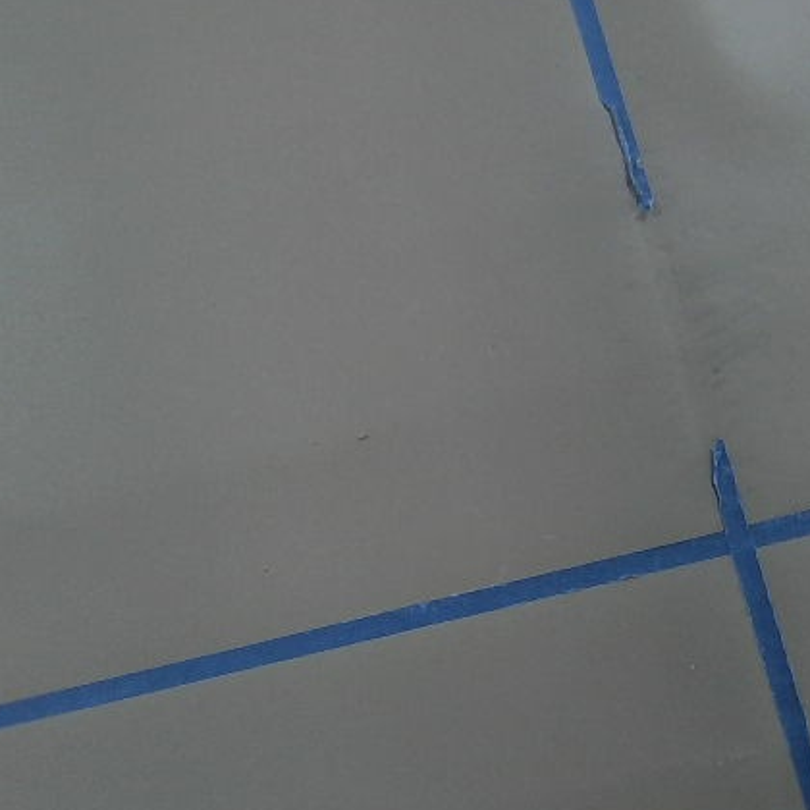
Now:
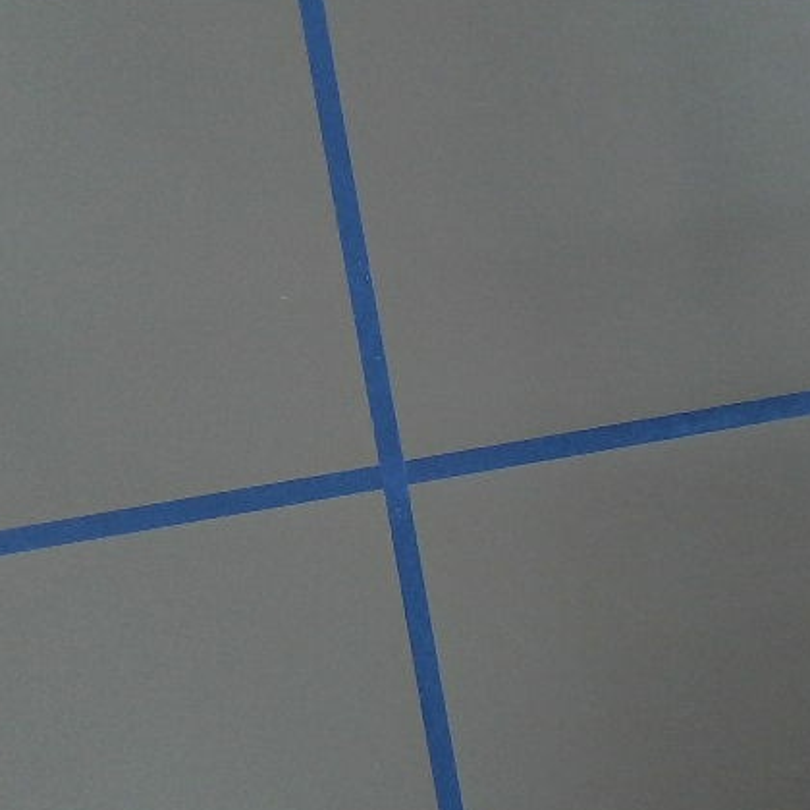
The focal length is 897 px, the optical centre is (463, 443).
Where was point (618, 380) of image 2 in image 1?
[36, 651]
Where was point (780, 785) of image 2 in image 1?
out of view
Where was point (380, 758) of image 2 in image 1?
out of view
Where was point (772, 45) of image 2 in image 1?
[177, 332]
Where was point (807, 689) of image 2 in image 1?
out of view
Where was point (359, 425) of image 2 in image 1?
out of view
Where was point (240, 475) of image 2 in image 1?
out of view
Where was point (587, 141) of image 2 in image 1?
[14, 431]
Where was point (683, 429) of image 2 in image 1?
[94, 695]
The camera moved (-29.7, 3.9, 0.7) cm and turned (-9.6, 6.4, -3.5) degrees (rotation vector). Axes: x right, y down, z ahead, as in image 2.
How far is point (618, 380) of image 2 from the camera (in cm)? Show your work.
Same point in image 1: (36, 651)
Lens distortion: small
Without the rotation = (36, 651) rotated by (9.6, -6.4, 3.5) degrees = (-91, 475)
Disparity in x = -91 − 618 = -709 px
Pixels from centre = -91 − 463 = -554 px
Depth = (focal length × move right − pixels from centre × move ahead) ÷ disparity = (897 × (-29.7) − (-554) × 0.7) ÷ (-709) = (-26640.9 − (-387.8)) ÷ (-709) = -26253.1 ÷ (-709) = 37.0 cm
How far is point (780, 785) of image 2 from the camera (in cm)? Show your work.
Same point in image 1: out of view, so can't triangulate
Depth ≈ 37.2 cm
